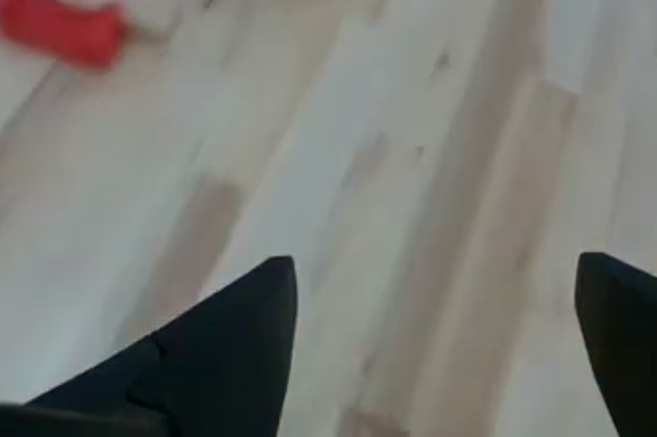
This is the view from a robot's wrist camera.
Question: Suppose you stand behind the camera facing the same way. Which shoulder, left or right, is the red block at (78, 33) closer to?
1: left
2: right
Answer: 1

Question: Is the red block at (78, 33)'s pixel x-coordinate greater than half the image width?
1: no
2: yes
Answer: 1

